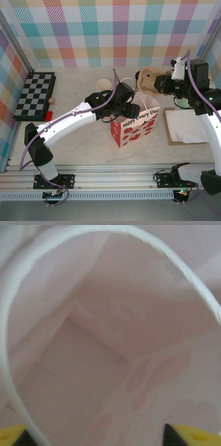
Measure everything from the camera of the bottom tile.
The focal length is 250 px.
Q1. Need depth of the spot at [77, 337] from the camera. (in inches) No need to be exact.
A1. 13 inches.

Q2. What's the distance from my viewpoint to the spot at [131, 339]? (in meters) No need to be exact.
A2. 0.31 meters.

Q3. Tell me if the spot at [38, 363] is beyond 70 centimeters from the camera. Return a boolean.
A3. False

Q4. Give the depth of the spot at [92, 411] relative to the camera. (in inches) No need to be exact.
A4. 13 inches.

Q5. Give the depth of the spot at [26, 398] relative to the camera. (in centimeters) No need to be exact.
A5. 30 centimeters.

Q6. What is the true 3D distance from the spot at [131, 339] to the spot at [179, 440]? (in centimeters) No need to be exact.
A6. 23 centimeters.

